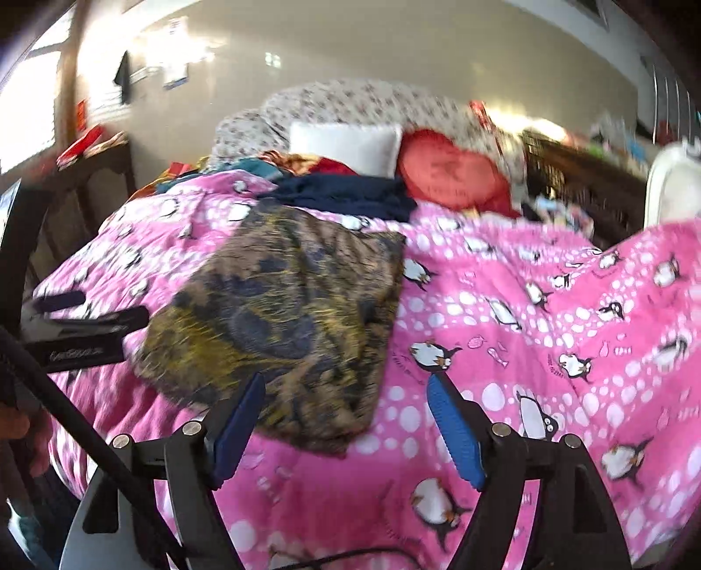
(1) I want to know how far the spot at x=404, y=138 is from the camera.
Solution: 31.9 inches.
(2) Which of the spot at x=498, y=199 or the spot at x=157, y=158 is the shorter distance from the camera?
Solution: The spot at x=498, y=199.
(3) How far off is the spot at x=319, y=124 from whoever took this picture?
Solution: 32.5 inches.
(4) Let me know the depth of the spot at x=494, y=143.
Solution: 31.1 inches.
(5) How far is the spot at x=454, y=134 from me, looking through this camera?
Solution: 31.1 inches.
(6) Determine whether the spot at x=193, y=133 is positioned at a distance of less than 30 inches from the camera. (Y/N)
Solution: N.
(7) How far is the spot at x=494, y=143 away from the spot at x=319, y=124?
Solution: 26.5 inches.
